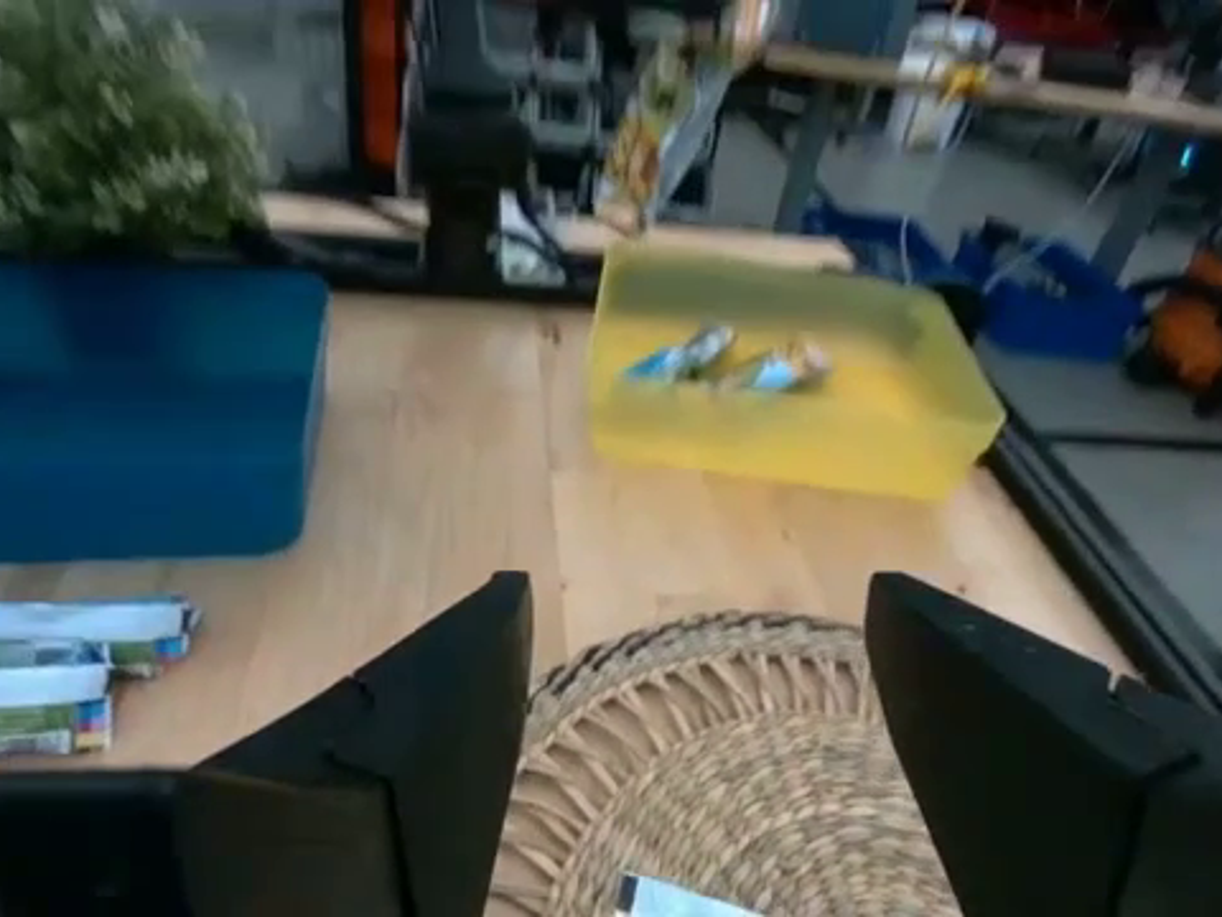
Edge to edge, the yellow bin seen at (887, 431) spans 0.273 meters.
